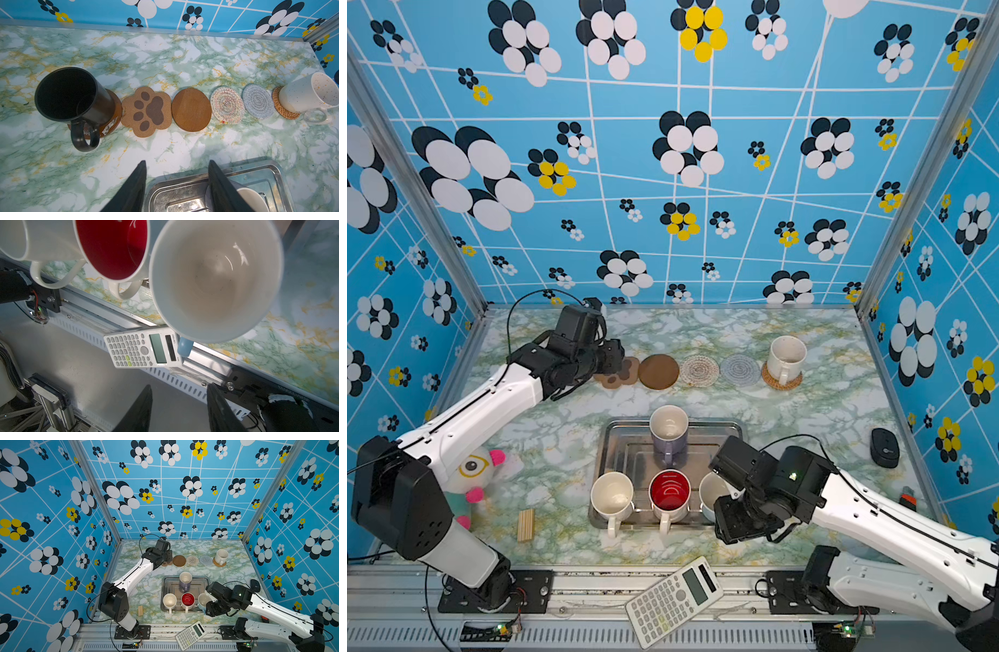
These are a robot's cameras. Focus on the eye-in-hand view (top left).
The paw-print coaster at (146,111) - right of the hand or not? nope
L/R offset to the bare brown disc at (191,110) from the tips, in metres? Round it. right by 0.04 metres
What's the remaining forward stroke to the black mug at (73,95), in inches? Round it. ~6 inches
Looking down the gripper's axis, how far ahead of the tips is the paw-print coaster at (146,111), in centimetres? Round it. ~19 centimetres
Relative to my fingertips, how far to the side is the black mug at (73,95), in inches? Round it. left by 8 inches
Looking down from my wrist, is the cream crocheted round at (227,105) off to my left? nope
